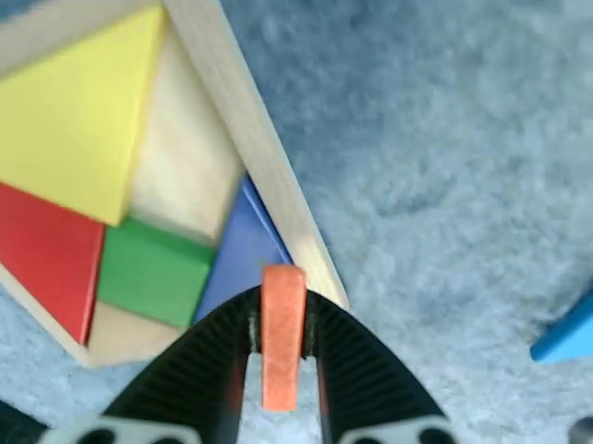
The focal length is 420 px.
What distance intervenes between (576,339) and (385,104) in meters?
0.105

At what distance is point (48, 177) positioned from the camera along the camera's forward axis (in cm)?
12.7

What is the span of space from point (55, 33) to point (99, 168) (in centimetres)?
3.7

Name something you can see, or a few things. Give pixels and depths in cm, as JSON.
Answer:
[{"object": "square wooden tray", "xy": [251, 139], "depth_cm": 11.5}, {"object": "red triangle", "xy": [46, 268], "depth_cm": 14.9}, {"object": "green square", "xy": [153, 272], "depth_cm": 14.4}, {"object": "yellow triangle", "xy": [84, 111], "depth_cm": 11.5}]

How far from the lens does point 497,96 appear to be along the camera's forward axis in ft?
0.364

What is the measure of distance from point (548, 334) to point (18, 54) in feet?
0.615

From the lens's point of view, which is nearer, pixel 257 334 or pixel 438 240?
pixel 257 334

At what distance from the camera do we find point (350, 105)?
11.6 centimetres

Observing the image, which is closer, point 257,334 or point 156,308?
point 257,334

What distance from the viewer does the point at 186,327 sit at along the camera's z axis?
15.9 cm

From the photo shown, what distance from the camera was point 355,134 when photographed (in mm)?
120

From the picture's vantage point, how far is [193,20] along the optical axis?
0.100m

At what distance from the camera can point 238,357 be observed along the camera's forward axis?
99 mm

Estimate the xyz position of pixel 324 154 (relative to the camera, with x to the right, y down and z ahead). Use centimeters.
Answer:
(0.5, -2.1, 12.5)

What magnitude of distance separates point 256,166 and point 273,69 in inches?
1.04

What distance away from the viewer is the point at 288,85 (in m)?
0.114

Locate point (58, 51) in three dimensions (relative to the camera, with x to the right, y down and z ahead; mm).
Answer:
(-63, -44, 107)

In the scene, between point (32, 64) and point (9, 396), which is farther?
point (9, 396)
